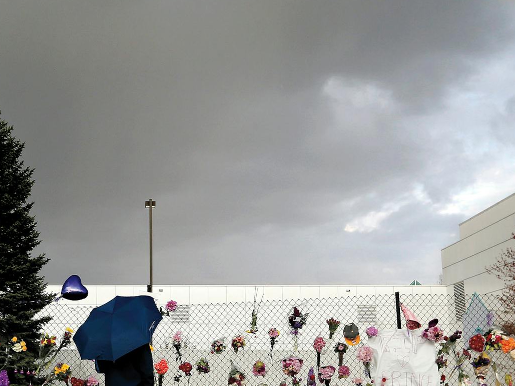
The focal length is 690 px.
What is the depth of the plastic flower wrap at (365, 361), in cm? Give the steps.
Endpoints: (370, 346), (366, 376)
Real size ≈ 31.9 cm
Apparent size = √((370 - 366)² + (376 - 346)²) = 30 px
Distance = focal length × real size / apparent size = 690 × 31.9 / 30 = 733.7 cm
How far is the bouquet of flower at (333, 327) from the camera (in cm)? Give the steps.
Endpoints: (329, 318), (332, 338)
Real size ≈ 23.7 cm
Apparent size = √((332 - 329)² + (338 - 318)²) = 20 px
Distance = focal length × real size / apparent size = 690 × 23.7 / 20 = 817.6 cm
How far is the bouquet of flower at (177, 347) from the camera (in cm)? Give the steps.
Endpoints: (177, 331), (177, 361)
Real size ≈ 36.4 cm
Apparent size = 361 - 331 = 30 px
Distance = focal length × real size / apparent size = 690 × 36.4 / 30 = 837.2 cm
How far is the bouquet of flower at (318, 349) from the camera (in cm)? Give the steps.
Endpoints: (323, 338), (316, 365)
Real size ≈ 32.3 cm
Apparent size = √((323 - 316)² + (365 - 338)²) = 28 px
Distance = focal length × real size / apparent size = 690 × 32.3 / 28 = 796.0 cm
